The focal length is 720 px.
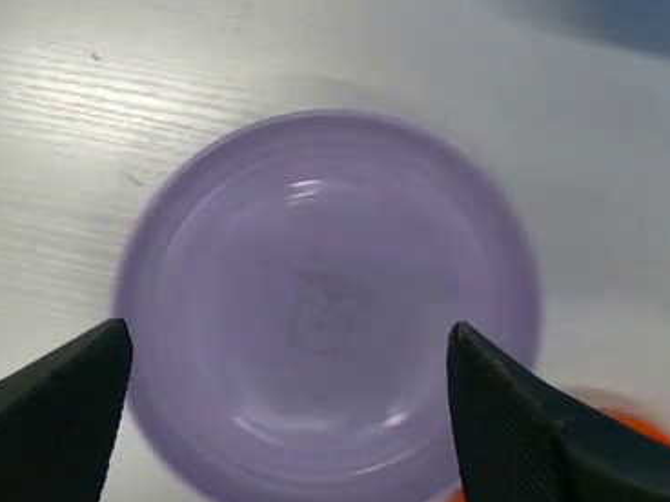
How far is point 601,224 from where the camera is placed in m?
0.361

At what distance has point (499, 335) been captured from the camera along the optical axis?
35.8 cm

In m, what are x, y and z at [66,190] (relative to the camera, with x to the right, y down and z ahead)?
(-0.125, -0.028, 0.329)

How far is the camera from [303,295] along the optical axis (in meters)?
0.344

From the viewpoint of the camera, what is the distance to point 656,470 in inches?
2.98

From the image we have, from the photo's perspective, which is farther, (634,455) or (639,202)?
(639,202)

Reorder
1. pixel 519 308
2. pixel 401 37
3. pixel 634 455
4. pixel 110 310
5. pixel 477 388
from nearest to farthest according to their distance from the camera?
pixel 634 455 < pixel 477 388 < pixel 110 310 < pixel 401 37 < pixel 519 308

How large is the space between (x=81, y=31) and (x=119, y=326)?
22.3cm

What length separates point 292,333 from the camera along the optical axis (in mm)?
346

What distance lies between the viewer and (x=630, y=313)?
37.0 cm

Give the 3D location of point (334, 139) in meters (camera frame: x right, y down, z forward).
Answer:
(-0.001, -0.051, 0.327)

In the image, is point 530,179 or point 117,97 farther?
point 530,179

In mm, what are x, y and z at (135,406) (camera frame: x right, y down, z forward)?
(-90, 70, 321)

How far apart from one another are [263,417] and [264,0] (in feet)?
0.653

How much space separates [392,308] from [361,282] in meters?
0.020

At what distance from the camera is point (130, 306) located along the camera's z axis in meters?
0.319

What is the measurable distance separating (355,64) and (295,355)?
0.142 m

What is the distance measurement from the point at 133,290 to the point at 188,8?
0.429 ft

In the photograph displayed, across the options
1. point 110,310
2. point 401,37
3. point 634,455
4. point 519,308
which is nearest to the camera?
point 634,455

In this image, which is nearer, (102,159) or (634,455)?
(634,455)

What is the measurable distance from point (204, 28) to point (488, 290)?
18.4 cm

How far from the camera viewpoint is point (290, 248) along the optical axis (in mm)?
340

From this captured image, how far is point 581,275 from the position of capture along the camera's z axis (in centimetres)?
36.4
